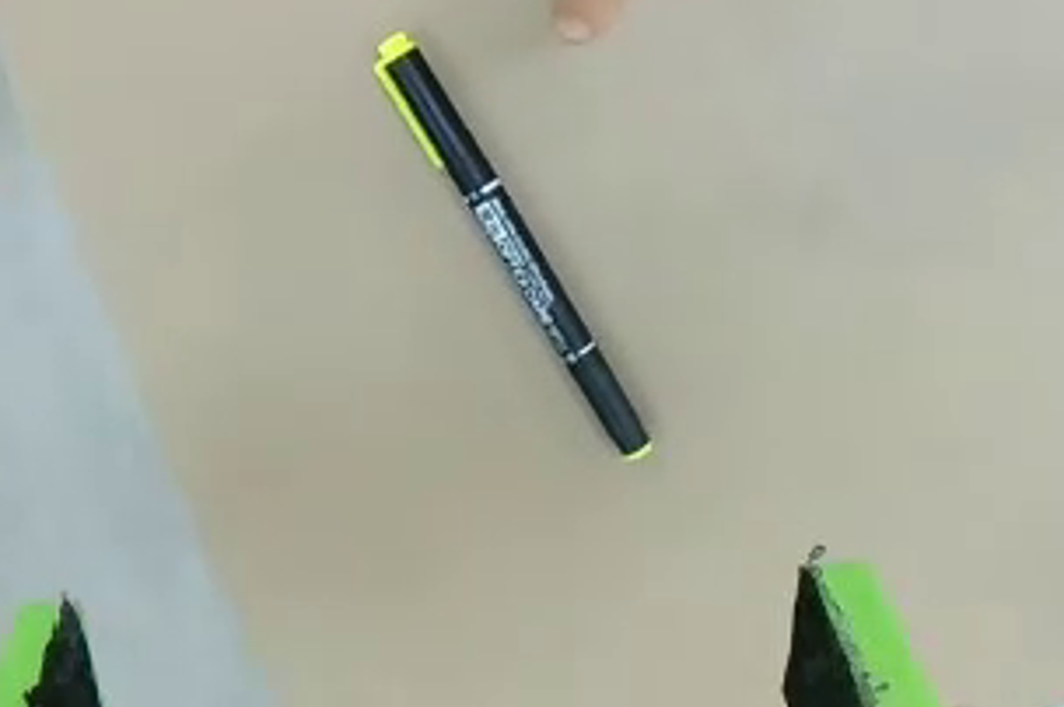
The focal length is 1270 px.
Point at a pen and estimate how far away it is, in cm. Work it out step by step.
Pixel: (400, 71)
Edge pixels: (385, 41), (644, 456)
Size in the image = sqrt((644 - 385)^2 + (456 - 41)^2) = 489 px
Actual size: about 13.5 cm
Depth = focal length * actual size / size in the image = 1270 * 13.5 / 489 = 35.1 cm
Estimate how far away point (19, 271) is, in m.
1.308
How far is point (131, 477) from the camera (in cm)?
131.9
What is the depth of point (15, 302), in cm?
131.3
